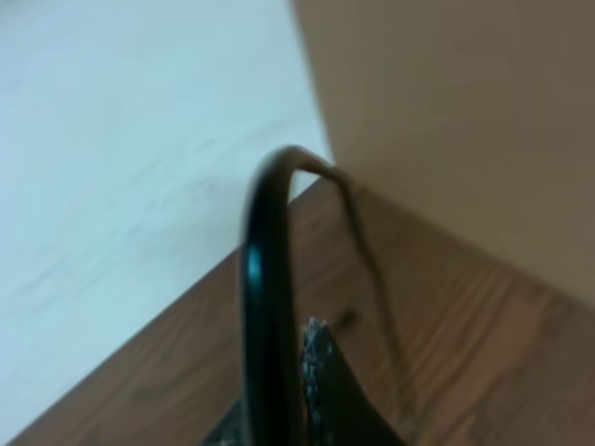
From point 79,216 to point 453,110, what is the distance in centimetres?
38.2

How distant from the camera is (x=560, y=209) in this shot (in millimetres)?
365

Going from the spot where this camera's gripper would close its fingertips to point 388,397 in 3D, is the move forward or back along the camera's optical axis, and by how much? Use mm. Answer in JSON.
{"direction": "forward", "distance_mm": 303}

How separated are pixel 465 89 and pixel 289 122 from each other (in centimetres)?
23.4

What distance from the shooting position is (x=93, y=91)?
1.173 feet

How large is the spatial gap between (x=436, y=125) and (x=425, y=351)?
0.232m

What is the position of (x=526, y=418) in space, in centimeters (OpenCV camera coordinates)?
(20.4, 17.4, 36.0)

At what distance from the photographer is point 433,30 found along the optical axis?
34.5cm

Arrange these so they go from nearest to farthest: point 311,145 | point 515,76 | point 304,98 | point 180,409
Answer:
point 515,76 < point 180,409 < point 304,98 < point 311,145

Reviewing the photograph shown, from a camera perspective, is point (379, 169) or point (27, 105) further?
point (379, 169)

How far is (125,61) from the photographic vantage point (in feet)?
1.197

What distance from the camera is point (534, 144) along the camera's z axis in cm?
34.2

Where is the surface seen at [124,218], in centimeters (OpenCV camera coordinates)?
(-18.9, -0.5, 43.5)

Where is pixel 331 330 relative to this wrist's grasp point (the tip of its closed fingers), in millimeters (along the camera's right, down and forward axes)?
(40, 87, 363)

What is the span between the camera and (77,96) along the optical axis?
35.1cm

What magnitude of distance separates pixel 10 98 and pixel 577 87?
17.10 inches

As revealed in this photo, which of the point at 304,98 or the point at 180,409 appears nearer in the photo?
the point at 180,409

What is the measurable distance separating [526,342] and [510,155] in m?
0.186

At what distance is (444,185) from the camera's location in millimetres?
459

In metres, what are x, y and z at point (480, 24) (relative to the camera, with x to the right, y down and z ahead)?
(0.141, -0.154, 0.311)

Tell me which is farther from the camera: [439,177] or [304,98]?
[304,98]

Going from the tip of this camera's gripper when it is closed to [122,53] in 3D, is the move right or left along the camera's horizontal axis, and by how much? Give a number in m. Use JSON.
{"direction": "left", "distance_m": 0.157}

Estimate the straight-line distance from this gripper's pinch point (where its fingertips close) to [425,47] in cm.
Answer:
35.0

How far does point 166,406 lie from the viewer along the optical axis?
44.3cm

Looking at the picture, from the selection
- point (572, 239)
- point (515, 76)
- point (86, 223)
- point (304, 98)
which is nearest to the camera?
point (515, 76)

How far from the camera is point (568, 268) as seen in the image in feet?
1.312

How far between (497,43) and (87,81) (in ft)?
1.128
